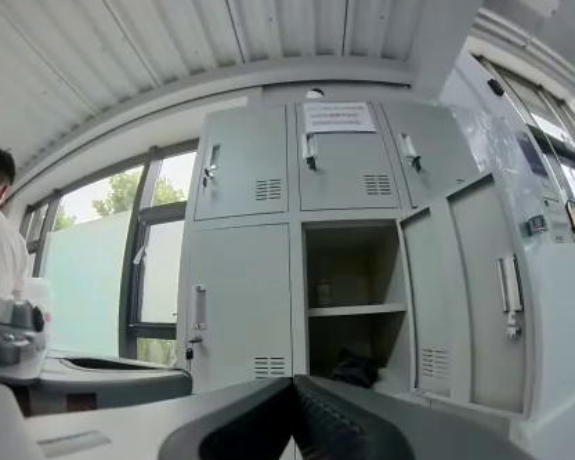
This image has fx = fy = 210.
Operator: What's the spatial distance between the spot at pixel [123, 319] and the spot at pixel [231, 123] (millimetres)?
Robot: 1396 mm
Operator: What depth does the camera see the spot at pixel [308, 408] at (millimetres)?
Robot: 71 mm
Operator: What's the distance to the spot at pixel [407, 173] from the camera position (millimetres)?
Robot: 532 mm
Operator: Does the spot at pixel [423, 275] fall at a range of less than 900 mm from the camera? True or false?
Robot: True
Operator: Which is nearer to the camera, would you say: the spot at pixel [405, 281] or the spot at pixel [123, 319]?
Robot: The spot at pixel [405, 281]
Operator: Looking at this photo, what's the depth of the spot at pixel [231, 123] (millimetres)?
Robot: 674 mm
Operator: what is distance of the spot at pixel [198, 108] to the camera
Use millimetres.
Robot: 1464 mm
